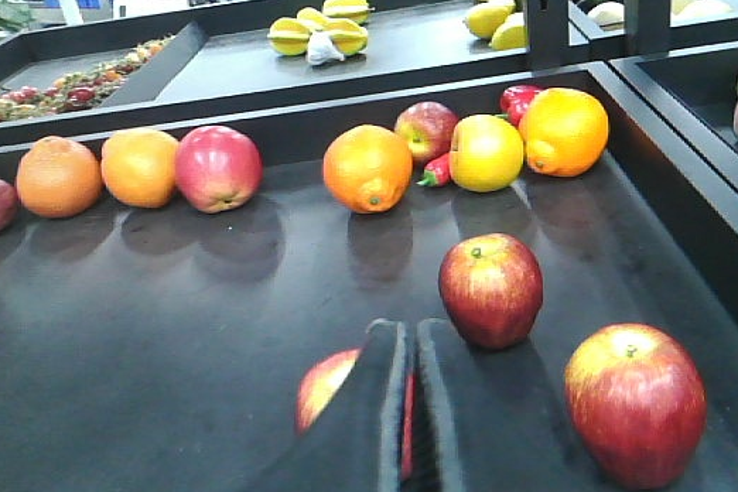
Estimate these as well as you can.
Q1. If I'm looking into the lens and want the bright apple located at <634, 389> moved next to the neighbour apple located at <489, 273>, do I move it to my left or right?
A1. right

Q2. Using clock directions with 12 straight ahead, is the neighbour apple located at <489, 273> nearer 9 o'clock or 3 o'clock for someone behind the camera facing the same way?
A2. 3 o'clock

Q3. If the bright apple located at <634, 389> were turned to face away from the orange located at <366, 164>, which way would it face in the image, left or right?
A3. right

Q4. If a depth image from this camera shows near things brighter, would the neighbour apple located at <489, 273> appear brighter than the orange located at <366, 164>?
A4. yes

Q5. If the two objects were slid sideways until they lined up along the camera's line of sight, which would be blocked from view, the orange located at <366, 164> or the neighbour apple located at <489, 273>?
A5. the orange

